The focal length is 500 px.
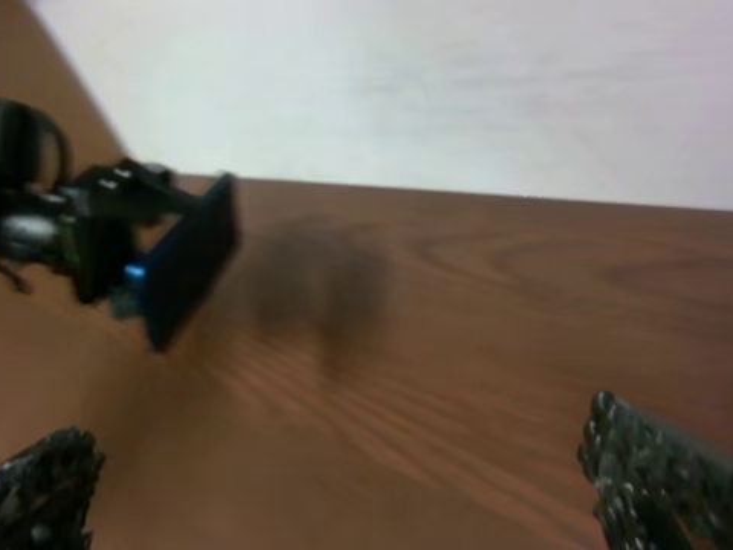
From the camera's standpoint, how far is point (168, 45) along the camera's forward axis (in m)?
0.69

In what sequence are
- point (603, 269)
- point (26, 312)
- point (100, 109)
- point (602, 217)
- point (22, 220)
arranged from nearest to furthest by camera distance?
point (22, 220), point (603, 269), point (602, 217), point (26, 312), point (100, 109)

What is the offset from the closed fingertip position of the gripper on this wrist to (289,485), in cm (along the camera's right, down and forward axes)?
(-5.4, 13.6, 30.3)

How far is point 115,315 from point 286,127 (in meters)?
0.41

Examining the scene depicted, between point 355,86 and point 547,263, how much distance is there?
0.30 metres

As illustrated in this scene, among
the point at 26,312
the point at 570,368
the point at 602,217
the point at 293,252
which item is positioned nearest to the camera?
the point at 570,368

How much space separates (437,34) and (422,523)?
439 millimetres

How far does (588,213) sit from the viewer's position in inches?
21.10

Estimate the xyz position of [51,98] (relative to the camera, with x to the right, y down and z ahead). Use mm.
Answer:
(-564, -316, 830)

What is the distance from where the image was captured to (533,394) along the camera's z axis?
1.320ft

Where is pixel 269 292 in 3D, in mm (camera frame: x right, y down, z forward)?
(-117, 21, 584)

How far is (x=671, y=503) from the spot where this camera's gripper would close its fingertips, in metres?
0.06

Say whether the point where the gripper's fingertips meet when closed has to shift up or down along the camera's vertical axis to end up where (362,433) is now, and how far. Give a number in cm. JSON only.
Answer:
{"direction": "down", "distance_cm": 9.8}

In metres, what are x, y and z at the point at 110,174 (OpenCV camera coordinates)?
(-0.185, -0.072, 0.341)

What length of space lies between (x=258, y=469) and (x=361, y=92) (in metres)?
0.43

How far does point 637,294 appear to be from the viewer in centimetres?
44.7

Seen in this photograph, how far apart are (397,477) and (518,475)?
0.09m

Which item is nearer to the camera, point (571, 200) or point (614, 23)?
point (614, 23)

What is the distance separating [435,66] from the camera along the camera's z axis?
1.715 feet

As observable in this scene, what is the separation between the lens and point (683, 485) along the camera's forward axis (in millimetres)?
73

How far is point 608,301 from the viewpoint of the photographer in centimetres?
44.9

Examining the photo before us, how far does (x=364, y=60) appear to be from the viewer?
21.97 inches

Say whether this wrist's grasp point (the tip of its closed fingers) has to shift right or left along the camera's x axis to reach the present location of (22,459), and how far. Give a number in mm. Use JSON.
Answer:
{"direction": "left", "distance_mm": 46}

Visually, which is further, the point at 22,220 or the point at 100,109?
the point at 100,109

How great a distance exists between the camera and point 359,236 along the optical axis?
616 mm

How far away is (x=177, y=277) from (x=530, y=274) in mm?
330

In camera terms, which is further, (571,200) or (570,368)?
(571,200)
